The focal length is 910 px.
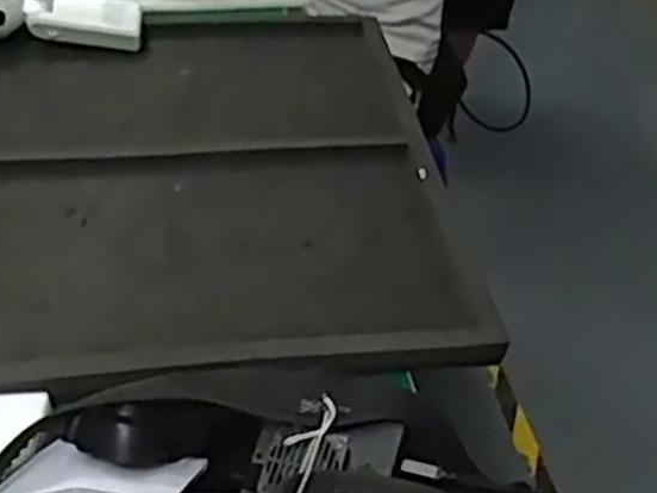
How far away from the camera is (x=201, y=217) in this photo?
2.387 ft

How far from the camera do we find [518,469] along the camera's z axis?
1517mm

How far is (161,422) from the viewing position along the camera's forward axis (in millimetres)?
486

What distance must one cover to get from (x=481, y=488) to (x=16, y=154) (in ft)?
1.728

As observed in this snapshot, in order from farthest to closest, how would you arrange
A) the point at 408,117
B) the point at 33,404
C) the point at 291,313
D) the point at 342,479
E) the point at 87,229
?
the point at 408,117 > the point at 87,229 > the point at 291,313 > the point at 33,404 > the point at 342,479

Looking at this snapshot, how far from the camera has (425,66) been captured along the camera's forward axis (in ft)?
4.399

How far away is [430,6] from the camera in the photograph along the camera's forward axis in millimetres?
1303

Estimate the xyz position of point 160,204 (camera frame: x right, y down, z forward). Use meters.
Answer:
(-0.134, -0.032, 0.748)

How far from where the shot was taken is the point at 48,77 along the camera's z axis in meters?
0.946

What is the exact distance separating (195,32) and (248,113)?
191 millimetres

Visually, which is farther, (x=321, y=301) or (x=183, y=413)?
(x=321, y=301)

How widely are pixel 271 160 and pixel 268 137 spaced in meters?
0.039

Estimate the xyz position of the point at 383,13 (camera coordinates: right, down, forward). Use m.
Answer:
(0.077, -0.313, 1.264)

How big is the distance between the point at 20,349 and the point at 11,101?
15.18 inches

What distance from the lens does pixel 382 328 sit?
60.2cm

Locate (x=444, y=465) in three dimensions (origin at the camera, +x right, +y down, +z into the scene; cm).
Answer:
(6.5, 12.3, 50.0)

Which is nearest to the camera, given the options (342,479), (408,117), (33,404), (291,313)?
(342,479)

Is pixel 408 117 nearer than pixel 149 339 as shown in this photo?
No

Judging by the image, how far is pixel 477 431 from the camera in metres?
1.548

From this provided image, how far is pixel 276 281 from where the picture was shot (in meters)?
0.652

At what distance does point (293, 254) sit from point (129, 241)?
0.408 ft

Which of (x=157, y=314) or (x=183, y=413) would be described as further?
(x=157, y=314)

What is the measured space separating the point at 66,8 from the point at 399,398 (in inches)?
25.13
